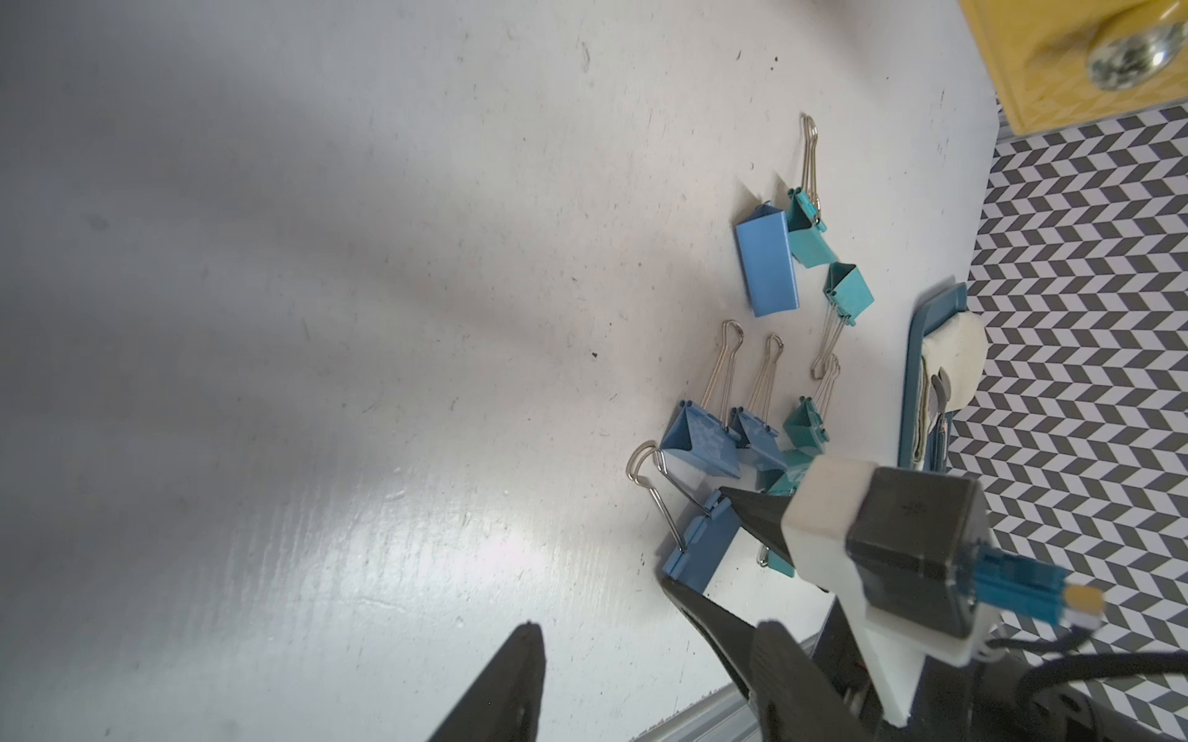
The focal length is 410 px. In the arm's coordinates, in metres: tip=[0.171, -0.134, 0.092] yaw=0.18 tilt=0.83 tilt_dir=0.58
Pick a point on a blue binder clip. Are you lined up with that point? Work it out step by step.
Blue binder clip: at (699, 439)
Going straight down, the gripper lands at: (478, 521)
Offset right in the image ≈ 0.110 m
Offset up in the image ≈ 0.009 m
Image right, in the arm's axes = (cos(yaw), sin(yaw)) = (cos(0.18), sin(0.18)) = (0.984, 0.179)
Image up, in the arm's axes = (-sin(yaw), cos(yaw)) = (-0.179, 0.984)
Move = offset right · image right + offset up · image up = 0.110 · (0.984, 0.179) + 0.009 · (-0.179, 0.984) = (0.107, 0.029) m
Goal = tip + move = (0.171, -0.134) + (0.107, 0.029) = (0.278, -0.105) m
Distance to move = √(0.107² + 0.029²) = 0.111 m
Lined up (within 0.02 m)? 0.111 ≥ 0.02, so no
